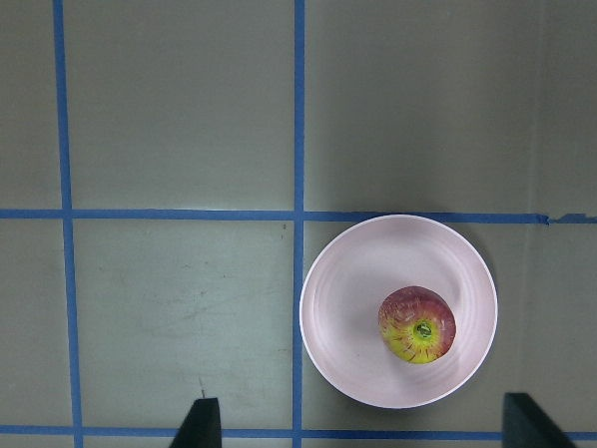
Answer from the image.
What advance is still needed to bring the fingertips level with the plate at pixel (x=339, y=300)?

322 millimetres.

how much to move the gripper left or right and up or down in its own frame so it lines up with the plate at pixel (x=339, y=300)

Right: 6 millimetres and down: 40 millimetres.

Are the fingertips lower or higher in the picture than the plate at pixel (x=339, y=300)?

Lower.

